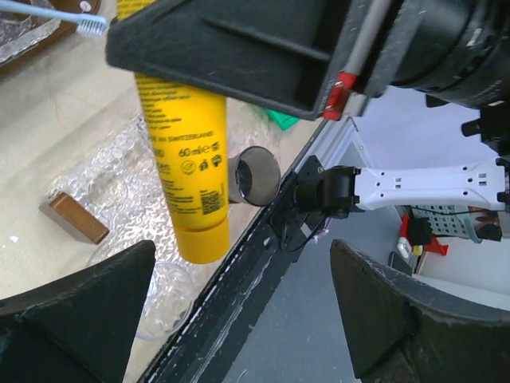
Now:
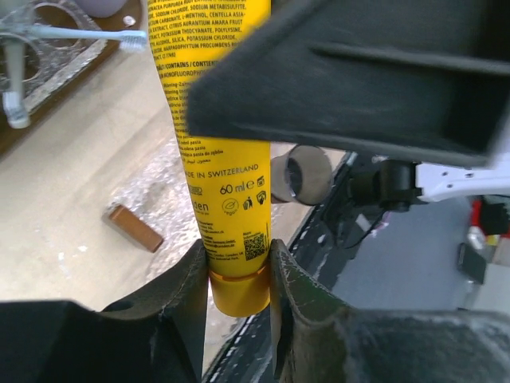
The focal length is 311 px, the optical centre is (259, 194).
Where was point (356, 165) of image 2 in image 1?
[302, 173]
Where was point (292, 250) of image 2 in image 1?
[239, 251]
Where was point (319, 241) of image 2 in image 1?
[264, 243]
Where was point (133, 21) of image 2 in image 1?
[89, 8]
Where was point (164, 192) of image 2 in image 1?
[111, 185]
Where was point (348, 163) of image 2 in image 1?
[296, 171]
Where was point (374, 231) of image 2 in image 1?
[315, 237]
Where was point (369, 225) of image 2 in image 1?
[311, 231]
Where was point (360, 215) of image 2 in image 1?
[304, 224]
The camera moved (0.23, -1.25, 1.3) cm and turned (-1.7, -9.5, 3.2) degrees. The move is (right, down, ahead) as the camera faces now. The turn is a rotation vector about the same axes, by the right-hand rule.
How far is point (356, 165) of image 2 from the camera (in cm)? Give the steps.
In image 1: (302, 173)
Lens distortion: small
With the camera's turn undone = (302, 173) rotated by (1.7, 9.5, -3.2) degrees = (355, 159)
Shift in y = 159 - 165 = -6 px, too small to triangulate
Depth by eye ≈ 60.5 cm
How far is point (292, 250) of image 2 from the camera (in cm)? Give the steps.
In image 1: (239, 251)
Lens distortion: small
With the camera's turn undone = (239, 251) rotated by (1.7, 9.5, -3.2) degrees = (294, 241)
Shift in y = 241 - 250 = -9 px, too small to triangulate
Depth by eye ≈ 51.5 cm
